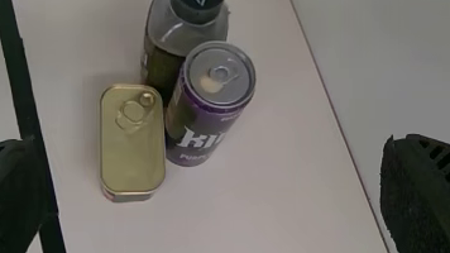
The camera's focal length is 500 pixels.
Query: Let's figure out how wide the can @ 215,86 is. Use centimetres. Reply in plain English.
Result: Close to 5.2 centimeters.
Query: Depth estimate for the can @ 215,86, please. Use centimetres. Reply in plain English.
Result: 36.2 centimeters.
Query: Find the distance between the can @ 215,86 and the bottle @ 187,17. Use centimetres. Reply in plain English.
Result: About 5.8 centimeters, straight-line.
